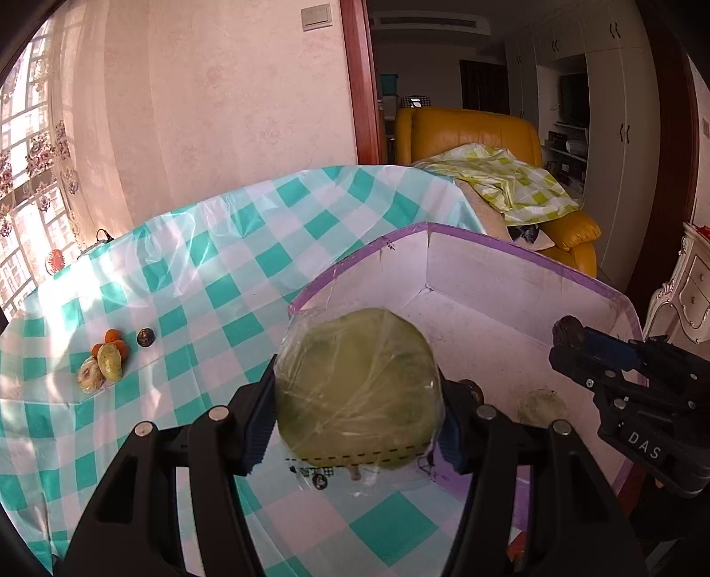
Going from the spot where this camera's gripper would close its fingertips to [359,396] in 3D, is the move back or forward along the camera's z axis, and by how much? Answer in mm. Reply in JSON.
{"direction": "back", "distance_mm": 50}

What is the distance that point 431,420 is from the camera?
0.253ft

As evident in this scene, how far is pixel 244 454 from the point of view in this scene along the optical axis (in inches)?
2.46

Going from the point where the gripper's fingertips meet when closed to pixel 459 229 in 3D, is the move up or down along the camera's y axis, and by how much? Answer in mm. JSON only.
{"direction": "up", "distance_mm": 116}

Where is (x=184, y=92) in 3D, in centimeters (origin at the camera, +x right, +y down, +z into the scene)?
(-59.5, -70.4, 62.9)

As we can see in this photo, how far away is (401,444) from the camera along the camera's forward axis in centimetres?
7.3

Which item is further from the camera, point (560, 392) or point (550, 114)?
point (550, 114)

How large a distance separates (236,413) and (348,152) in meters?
0.782

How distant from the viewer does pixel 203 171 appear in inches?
32.16

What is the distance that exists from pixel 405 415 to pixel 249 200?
20.96 inches

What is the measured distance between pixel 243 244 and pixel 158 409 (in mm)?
343

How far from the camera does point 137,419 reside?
251 millimetres

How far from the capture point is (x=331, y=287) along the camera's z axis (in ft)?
0.931

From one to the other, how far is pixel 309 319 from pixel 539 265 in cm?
29.8

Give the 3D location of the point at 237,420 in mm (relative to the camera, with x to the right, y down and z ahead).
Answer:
(-36, 40, 73)

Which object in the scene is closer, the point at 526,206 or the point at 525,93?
the point at 526,206

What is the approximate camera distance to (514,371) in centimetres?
27.9

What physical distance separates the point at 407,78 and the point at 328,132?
12.685 feet

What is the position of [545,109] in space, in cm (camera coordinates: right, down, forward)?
(204.4, -194.3, 188.2)

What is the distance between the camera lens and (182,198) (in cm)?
89.2

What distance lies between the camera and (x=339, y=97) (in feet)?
2.050

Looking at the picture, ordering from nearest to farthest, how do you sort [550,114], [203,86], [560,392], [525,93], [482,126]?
[560,392] → [203,86] → [482,126] → [550,114] → [525,93]

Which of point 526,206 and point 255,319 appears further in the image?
point 526,206

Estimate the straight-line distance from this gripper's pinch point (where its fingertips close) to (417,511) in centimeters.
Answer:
17.1

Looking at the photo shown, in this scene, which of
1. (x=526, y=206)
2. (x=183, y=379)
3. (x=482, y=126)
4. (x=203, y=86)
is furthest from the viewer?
(x=482, y=126)

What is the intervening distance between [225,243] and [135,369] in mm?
297

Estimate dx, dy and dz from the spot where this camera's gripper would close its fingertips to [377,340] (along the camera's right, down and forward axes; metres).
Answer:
(0.008, -0.019, -0.043)
